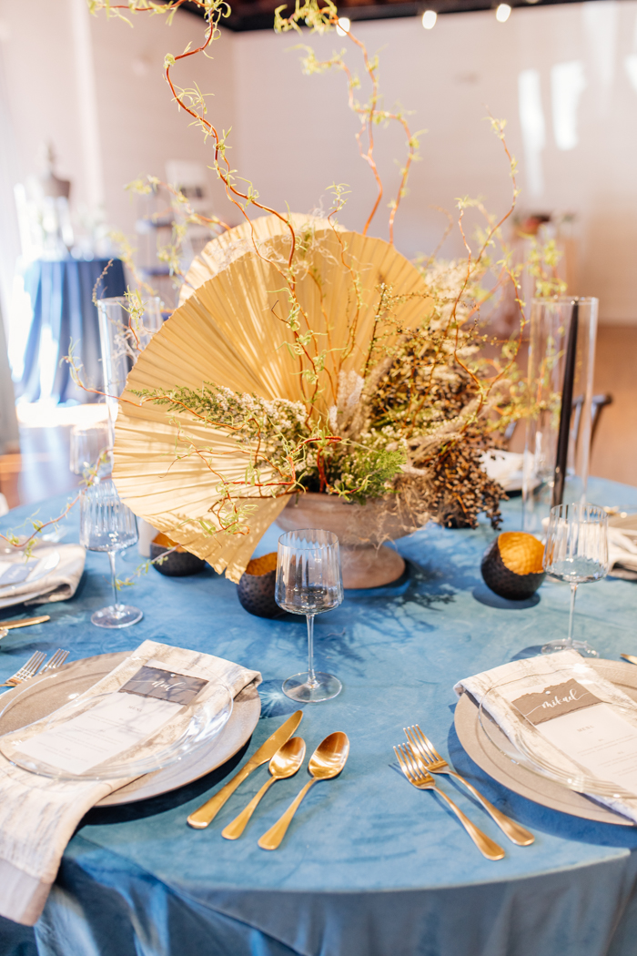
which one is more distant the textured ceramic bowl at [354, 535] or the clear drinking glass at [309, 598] My answer is the textured ceramic bowl.
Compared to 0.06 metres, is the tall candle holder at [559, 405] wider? Yes
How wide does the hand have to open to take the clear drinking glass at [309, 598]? About 0.08 metres.
